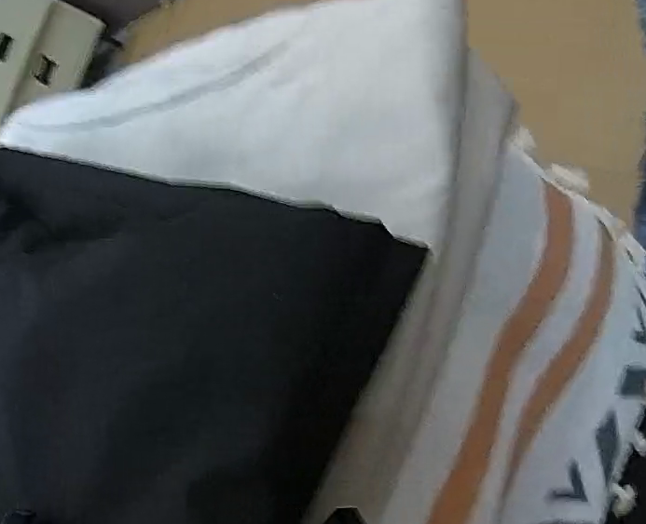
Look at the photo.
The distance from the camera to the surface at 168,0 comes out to 132.9 cm.
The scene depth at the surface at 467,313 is 16.8 cm.
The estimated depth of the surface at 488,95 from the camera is 16.2 cm.
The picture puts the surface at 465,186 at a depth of 14.6 cm.
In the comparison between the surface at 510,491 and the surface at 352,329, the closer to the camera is the surface at 352,329.
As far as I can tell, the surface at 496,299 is 17.9 cm from the camera.
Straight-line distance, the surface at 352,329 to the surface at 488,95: 8.7 cm.
